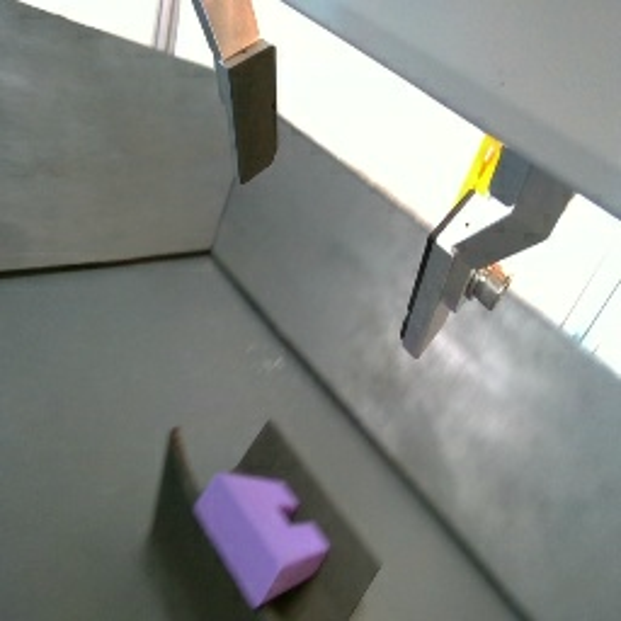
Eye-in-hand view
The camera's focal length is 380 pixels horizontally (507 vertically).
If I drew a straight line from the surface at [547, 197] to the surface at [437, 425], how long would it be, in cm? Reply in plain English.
The real-world distance between the surface at [547, 197] and the surface at [437, 425] is approximately 33.9 centimetres.
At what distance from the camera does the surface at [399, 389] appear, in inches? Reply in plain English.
Measured from the camera, the surface at [399, 389] is 16.3 inches away.
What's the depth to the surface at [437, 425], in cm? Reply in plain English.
The range from the camera to the surface at [437, 425] is 39.2 centimetres.
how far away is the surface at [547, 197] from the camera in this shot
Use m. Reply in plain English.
The surface at [547, 197] is at a depth of 0.082 metres.
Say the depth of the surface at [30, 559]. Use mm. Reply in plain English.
The camera sees the surface at [30, 559] at a depth of 222 millimetres.
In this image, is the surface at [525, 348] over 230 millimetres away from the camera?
Yep.
